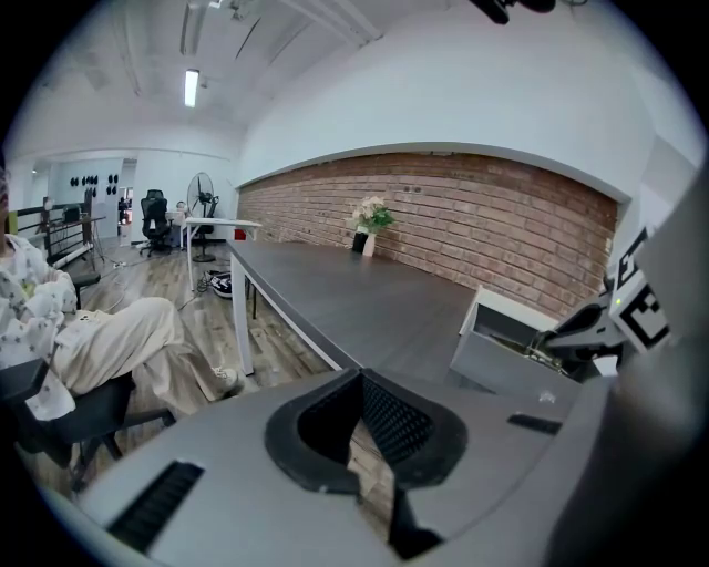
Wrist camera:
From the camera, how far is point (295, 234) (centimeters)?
It's about 170.8 cm away.
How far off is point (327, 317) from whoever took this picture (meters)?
Roughly 0.238 m from the viewpoint.
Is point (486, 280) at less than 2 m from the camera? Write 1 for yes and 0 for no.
1
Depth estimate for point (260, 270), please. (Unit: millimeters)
About 349 mm from the camera.
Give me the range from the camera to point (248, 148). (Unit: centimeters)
I'd estimate 250.6 cm.
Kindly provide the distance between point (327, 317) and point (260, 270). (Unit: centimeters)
About 22.1 cm.
